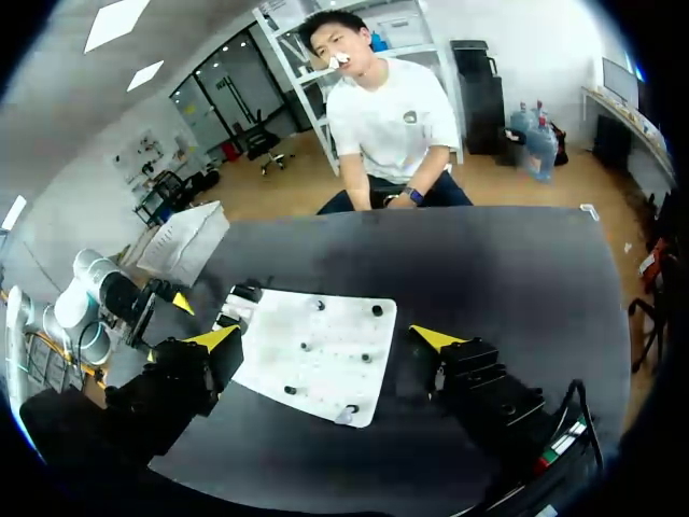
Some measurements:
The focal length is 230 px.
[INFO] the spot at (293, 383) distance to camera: 243 mm
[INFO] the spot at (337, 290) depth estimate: 324 mm
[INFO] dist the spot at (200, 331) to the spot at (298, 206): 1767 mm
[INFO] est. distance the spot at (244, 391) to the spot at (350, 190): 681 mm
